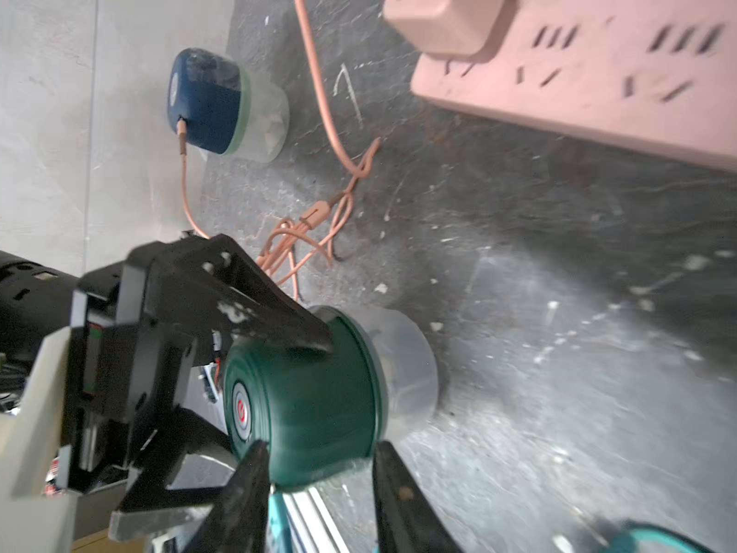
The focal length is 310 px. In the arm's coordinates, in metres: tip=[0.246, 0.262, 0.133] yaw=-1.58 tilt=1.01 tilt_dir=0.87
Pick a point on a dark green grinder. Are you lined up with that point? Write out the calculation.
Dark green grinder: pixel (309, 397)
Going straight down, the gripper lands at: (326, 454)
Offset right in the image ≈ -0.038 m
Offset up in the image ≈ 0.006 m
Image right, in the arm's axes = (cos(yaw), sin(yaw)) = (cos(-1.58), sin(-1.58)) = (-0.009, -1.000)
Image up, in the arm's axes = (-sin(yaw), cos(yaw)) = (1.000, -0.009)
Move = offset right × image right + offset up × image up = -0.038 × (-0.009, -1.000) + 0.006 × (1.000, -0.009) = (0.006, 0.038) m
Goal = tip + move = (0.246, 0.262) + (0.006, 0.038) = (0.252, 0.300) m
Length of the move = √(0.006² + 0.038²) = 0.038 m
Lined up (within 0.02 m)? 0.038 ≥ 0.02, so no
